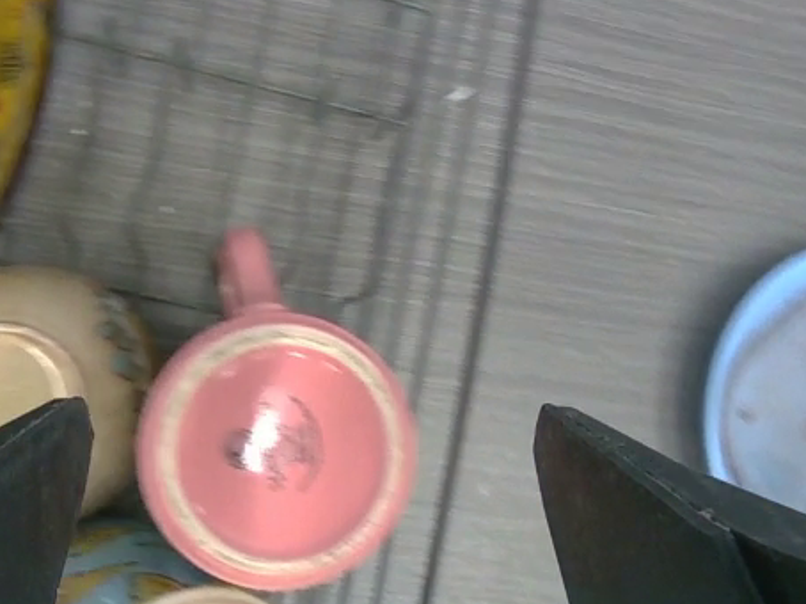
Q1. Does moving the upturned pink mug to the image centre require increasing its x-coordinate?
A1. yes

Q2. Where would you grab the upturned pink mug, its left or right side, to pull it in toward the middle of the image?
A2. right

